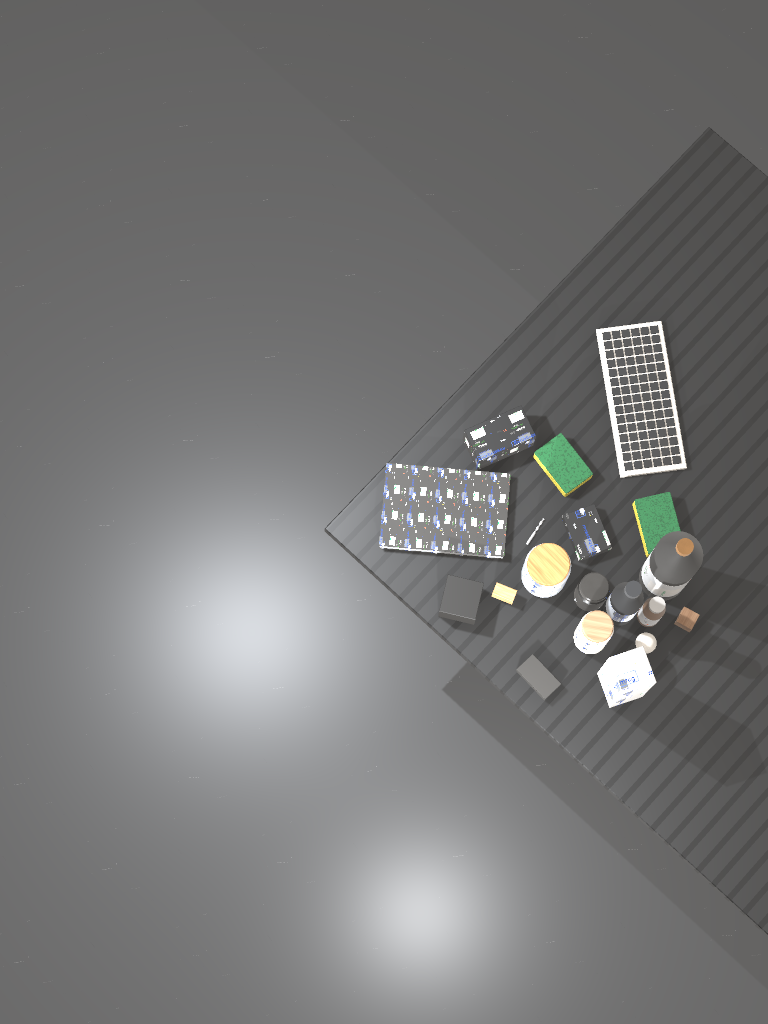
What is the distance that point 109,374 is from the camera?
5.006 m

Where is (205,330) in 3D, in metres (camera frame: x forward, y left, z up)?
(5.030, 0.433, 0.441)

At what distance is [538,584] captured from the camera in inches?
152.65

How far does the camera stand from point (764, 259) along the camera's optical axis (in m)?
4.126

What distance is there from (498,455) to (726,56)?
1.707 metres

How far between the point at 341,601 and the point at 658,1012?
3.896 ft

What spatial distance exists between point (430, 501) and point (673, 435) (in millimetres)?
492

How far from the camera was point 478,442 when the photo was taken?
3.965 meters

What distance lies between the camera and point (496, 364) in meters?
4.078

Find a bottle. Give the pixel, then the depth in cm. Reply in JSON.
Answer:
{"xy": [624, 602], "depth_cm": 380.3}

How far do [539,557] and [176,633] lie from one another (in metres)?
1.284

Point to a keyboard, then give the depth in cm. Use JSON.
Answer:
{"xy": [641, 399], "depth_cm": 404.9}

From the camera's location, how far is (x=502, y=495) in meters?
3.997

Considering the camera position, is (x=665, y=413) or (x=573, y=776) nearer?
(x=665, y=413)

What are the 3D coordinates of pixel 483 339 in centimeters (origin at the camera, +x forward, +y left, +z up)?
(502.8, -24.1, 41.9)

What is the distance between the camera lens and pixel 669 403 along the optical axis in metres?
4.045

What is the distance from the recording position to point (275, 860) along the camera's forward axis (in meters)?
4.760

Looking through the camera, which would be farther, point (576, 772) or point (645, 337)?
point (576, 772)
